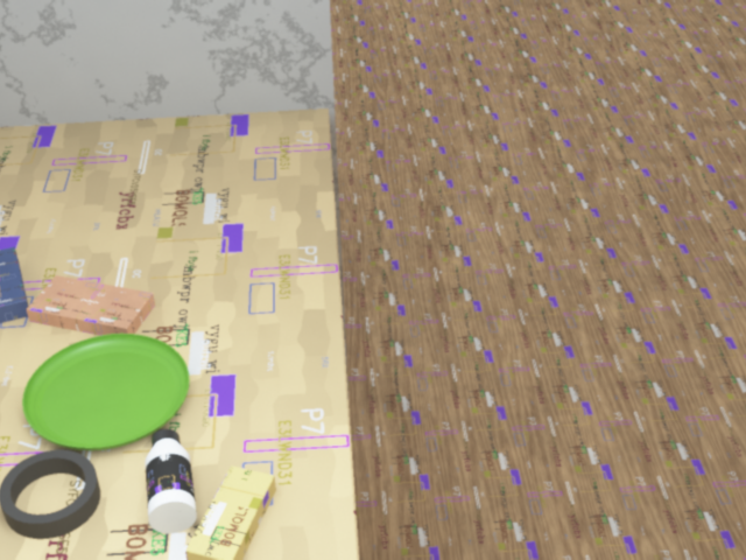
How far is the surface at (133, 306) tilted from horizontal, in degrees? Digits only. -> 1
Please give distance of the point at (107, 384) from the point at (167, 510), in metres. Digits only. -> 0.24
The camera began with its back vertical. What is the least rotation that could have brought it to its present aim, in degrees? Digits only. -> 37
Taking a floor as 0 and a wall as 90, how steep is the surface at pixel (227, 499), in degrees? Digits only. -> 0
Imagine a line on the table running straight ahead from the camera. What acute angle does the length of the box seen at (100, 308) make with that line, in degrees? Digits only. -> 72
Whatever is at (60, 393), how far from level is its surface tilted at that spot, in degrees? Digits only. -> 0
